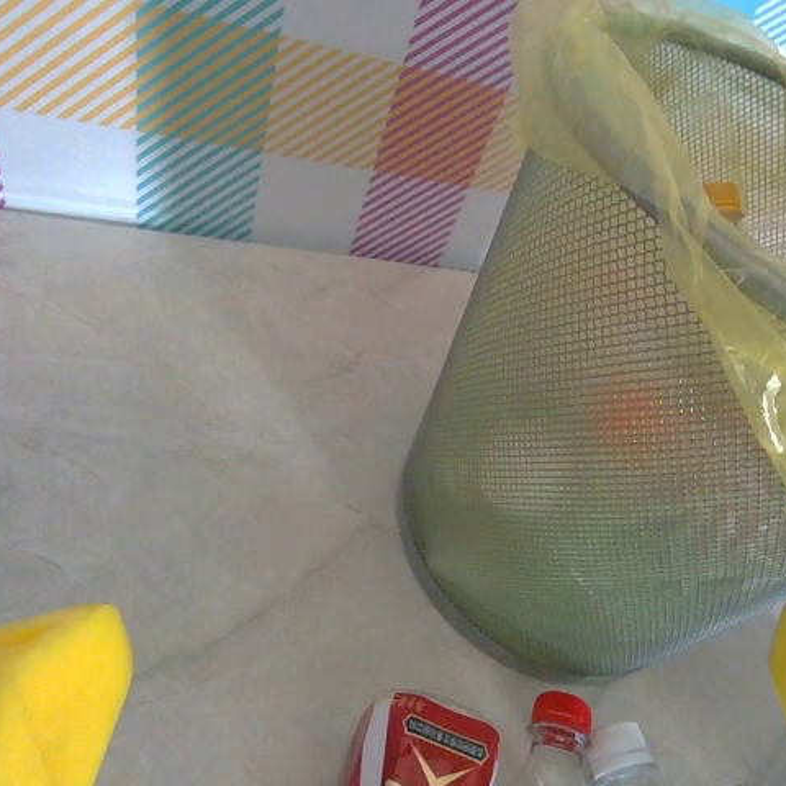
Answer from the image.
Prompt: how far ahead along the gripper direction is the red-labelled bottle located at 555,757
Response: roughly 5.4 in

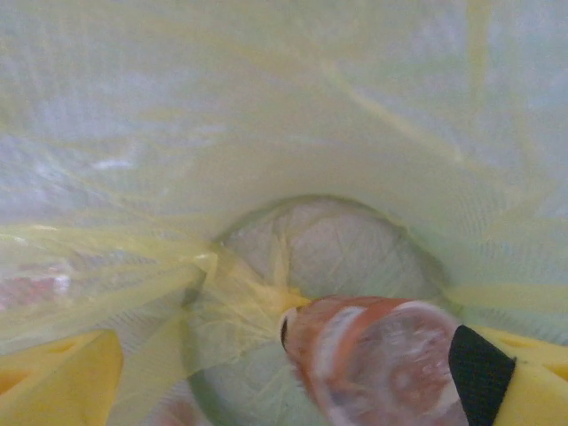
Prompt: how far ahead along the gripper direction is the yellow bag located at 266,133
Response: roughly 2.1 in

